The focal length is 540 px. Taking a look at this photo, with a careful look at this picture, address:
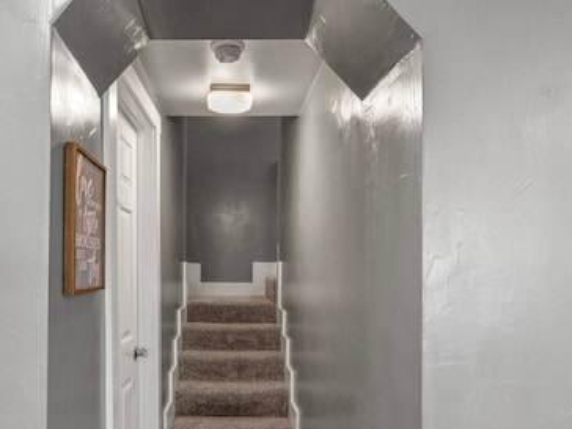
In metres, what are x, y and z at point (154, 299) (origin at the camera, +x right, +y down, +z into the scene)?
(-0.71, 0.46, 2.83)

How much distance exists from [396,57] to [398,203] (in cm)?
35

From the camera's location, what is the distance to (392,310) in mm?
1407

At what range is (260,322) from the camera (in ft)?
14.1

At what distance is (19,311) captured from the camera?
1086 millimetres

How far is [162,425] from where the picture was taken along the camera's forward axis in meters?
2.91

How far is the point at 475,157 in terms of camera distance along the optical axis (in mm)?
1218

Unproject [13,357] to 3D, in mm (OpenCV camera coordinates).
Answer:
(-579, 304, 1077)

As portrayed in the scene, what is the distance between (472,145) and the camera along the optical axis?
1217 mm

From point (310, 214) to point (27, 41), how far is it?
75.9 inches

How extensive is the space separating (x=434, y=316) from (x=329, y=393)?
1184 mm

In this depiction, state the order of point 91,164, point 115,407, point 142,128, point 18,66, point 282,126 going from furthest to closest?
1. point 282,126
2. point 142,128
3. point 115,407
4. point 91,164
5. point 18,66

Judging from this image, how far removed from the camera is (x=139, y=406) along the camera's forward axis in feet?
8.73

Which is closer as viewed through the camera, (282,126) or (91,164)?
(91,164)

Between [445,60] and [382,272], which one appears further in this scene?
[382,272]

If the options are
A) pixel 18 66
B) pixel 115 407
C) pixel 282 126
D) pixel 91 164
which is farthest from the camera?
pixel 282 126

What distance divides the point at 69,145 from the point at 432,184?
2.66 feet

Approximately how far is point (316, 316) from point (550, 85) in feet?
5.36

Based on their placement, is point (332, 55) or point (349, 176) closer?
point (332, 55)

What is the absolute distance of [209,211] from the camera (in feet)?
16.3

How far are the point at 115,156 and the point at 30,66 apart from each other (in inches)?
33.8

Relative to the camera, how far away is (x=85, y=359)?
1399 millimetres

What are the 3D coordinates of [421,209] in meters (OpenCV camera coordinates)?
(0.29, -0.01, 1.21)
